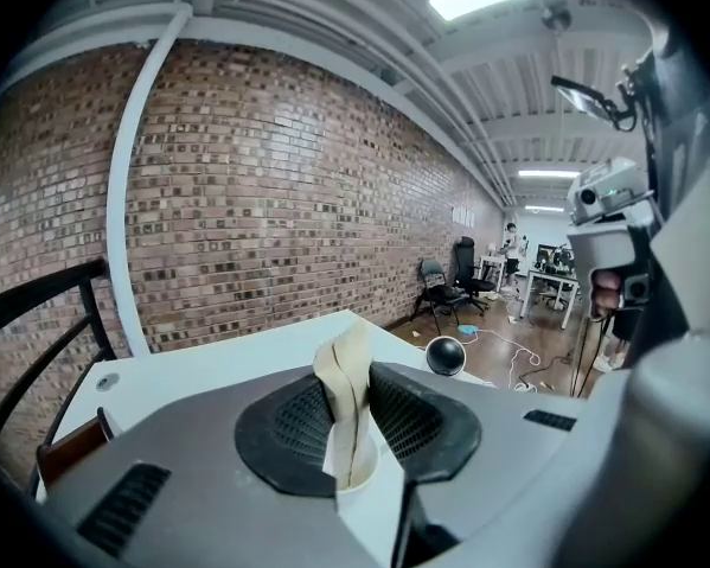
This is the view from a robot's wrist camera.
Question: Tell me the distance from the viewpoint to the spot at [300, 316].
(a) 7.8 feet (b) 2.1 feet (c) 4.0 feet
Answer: (c)

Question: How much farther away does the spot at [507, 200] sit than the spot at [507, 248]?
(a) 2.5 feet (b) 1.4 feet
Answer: (a)

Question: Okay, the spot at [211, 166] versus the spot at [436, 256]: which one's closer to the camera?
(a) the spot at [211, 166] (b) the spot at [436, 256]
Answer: (a)

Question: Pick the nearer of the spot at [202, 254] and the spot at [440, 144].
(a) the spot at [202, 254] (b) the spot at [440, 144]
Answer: (a)

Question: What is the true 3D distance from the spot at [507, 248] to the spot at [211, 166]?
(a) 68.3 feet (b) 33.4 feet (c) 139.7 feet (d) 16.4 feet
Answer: (d)

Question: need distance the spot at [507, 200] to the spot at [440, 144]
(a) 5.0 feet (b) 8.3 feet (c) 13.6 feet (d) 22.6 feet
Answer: (c)

